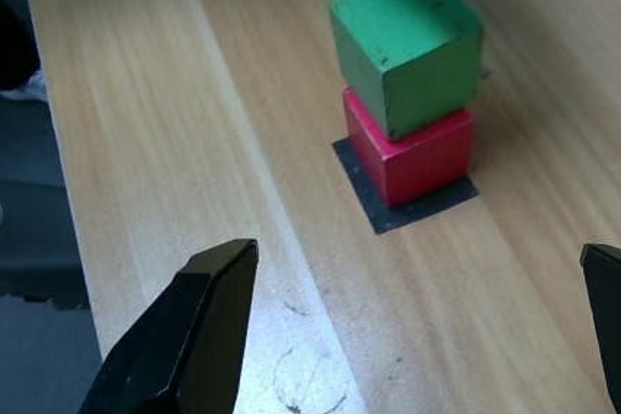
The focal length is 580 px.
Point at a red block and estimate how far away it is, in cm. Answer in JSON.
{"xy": [410, 167], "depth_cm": 23.6}
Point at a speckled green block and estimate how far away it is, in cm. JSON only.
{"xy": [406, 37], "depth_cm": 20.0}
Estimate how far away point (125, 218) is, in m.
0.261
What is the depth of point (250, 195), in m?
0.263
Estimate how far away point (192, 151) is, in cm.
27.7
